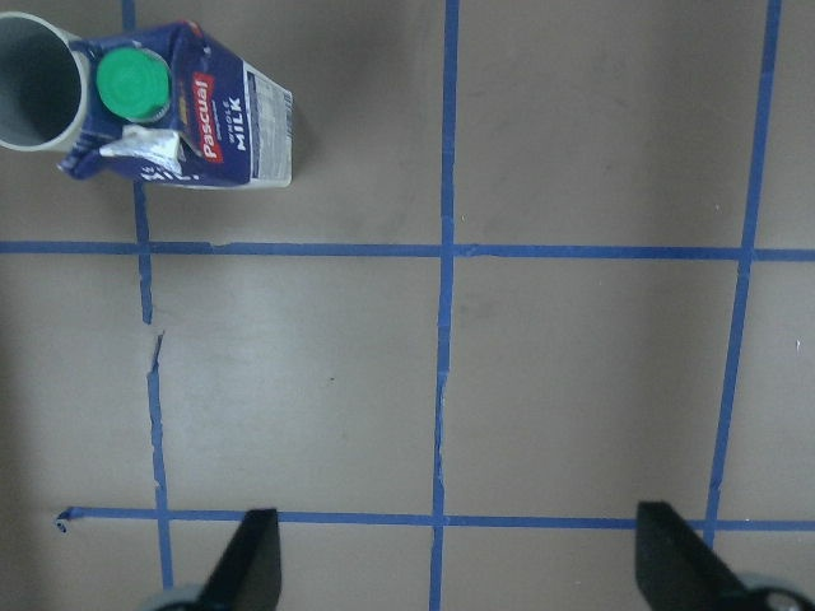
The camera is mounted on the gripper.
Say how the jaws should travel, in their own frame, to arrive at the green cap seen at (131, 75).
left by 13.8 centimetres, up by 15.2 centimetres and forward by 12.0 centimetres
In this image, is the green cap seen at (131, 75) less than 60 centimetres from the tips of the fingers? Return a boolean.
true
